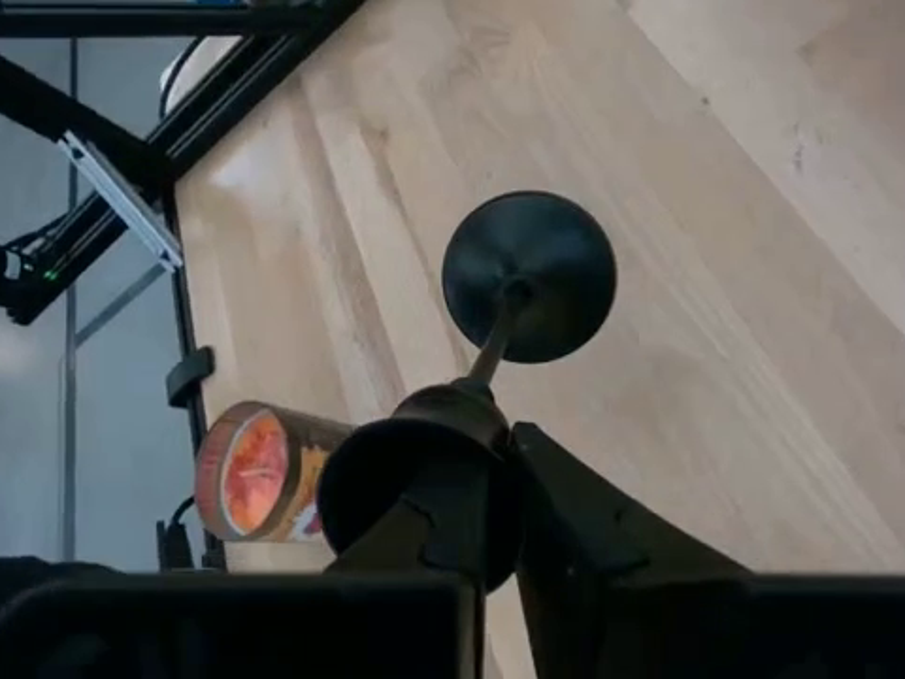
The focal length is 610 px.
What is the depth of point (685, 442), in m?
0.29
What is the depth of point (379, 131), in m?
0.48
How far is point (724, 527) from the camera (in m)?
0.27
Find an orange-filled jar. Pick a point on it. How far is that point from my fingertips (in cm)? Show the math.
Where the fingertips would meet: pixel (490, 448), depth ≈ 10.9 cm
Orange-filled jar: pixel (266, 449), depth ≈ 32.7 cm
Forward = object depth - fingertip depth = 32.7 - 10.9 = 21.8 cm
Right of the fingertips ≈ -9.9 cm
Down from the fingertips ≈ 3.8 cm
Distance = sqrt(forward^2 + right^2 + down^2) = sqrt(21.8^2 + (-9.9)^2 + 3.8^2) = 24.2 cm
